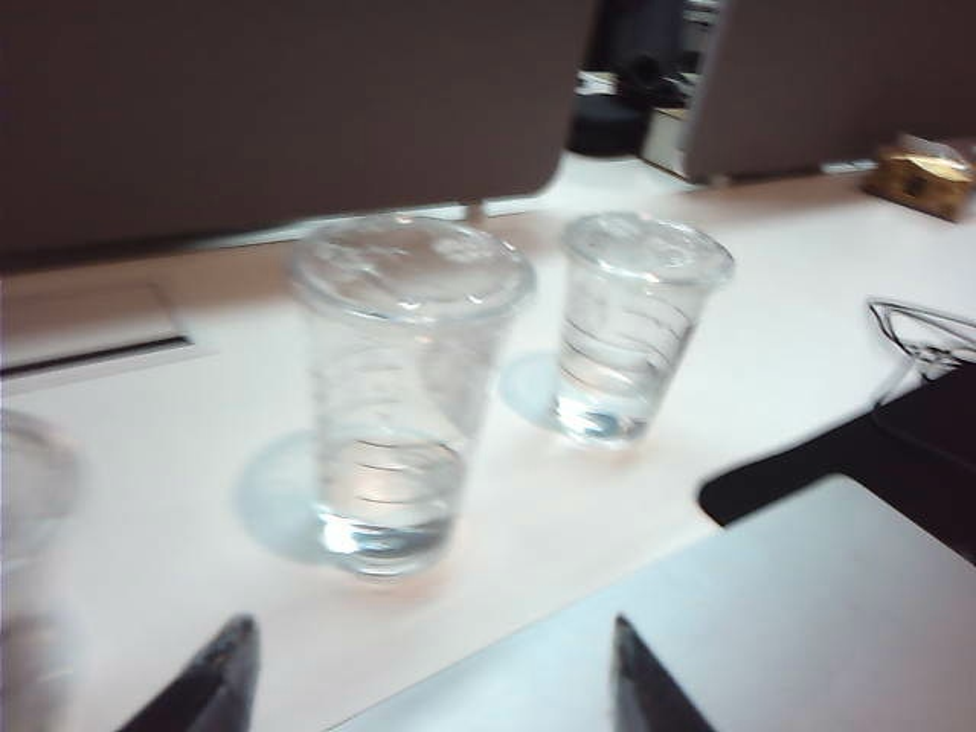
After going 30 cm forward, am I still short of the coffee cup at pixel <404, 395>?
No.
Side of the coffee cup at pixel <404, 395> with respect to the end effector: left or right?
Left.
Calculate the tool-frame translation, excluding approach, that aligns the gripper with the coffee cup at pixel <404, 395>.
Left: 2.8 cm, down: 5.6 cm.
